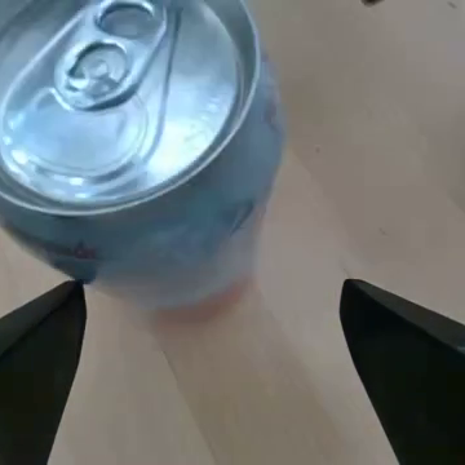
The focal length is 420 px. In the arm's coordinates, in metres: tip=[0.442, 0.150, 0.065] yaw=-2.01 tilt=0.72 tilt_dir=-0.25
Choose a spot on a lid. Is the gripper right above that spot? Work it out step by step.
Lid: at (110, 84)
Going straight down, the gripper lands at: (228, 330)
Error right in the picture ≈ -0.019 m
Error up in the picture ≈ 0.042 m
Picture right, in the arm's axes = (cos(yaw), sin(yaw)) = (cos(-2.01), sin(-2.01)) = (-0.425, -0.905)
Picture up, in the arm's axes = (-sin(yaw), cos(yaw)) = (0.905, -0.425)
Move = error right × picture right + error up × picture up = -0.019 × (-0.425, -0.905) + 0.042 × (0.905, -0.425) = (0.046, -0.001) m
Target = tip + move = (0.442, 0.150) + (0.046, -0.001) = (0.488, 0.149) m
Distance to move = √(0.046² + (-0.001)²) = 0.046 m
Lined up (within 0.02 m)? 0.046 ≥ 0.02, so no
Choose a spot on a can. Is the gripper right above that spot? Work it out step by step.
Can: at (116, 127)
Going straight down, the gripper lands at: (228, 330)
Error right in the picture ≈ -0.017 m
Error up in the picture ≈ 0.032 m
Picture right, in the arm's axes = (cos(yaw), sin(yaw)) = (cos(-2.01), sin(-2.01)) = (-0.425, -0.905)
Picture up, in the arm's axes = (-sin(yaw), cos(yaw)) = (0.905, -0.425)
Move = error right × picture right + error up × picture up = -0.017 × (-0.425, -0.905) + 0.032 × (0.905, -0.425) = (0.036, 0.002) m
Target = tip + move = (0.442, 0.150) + (0.036, 0.002) = (0.478, 0.152) m
Distance to move = √(0.036² + 0.002²) = 0.036 m
Lined up (within 0.02 m)? 0.036 ≥ 0.02, so no
